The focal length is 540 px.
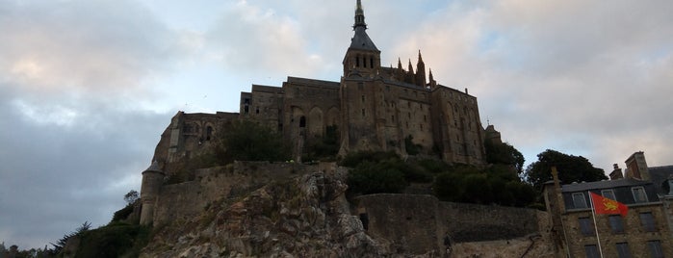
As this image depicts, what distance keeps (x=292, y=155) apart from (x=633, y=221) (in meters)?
40.2

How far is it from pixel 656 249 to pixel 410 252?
13.6 m

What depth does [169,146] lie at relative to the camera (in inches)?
2712

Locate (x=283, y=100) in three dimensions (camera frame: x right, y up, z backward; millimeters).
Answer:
(-7312, 3922, -73875)

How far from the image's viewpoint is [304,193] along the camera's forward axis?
114 feet

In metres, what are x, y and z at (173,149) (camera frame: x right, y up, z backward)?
(-20.79, -2.65, -68.38)

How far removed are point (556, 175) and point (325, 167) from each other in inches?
660

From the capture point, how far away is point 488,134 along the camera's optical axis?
78562 mm

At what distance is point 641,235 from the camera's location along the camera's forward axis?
28.5m

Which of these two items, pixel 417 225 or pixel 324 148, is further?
pixel 324 148

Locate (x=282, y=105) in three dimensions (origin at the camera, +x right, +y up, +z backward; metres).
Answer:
(-7.48, 3.27, -74.25)

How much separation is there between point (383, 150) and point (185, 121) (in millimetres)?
27057

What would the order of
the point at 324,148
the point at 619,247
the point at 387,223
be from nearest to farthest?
the point at 619,247, the point at 387,223, the point at 324,148

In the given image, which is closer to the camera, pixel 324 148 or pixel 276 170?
pixel 276 170

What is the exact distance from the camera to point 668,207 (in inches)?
1131

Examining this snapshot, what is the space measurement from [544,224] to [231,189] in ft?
71.9

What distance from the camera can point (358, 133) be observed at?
220ft

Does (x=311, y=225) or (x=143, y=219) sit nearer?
(x=311, y=225)

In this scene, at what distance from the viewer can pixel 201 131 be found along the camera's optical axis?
71.6 metres

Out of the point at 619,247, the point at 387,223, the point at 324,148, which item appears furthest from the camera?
the point at 324,148

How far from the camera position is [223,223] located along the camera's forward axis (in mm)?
33000

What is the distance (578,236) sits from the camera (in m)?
29.4

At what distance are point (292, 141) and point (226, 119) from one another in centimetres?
1044
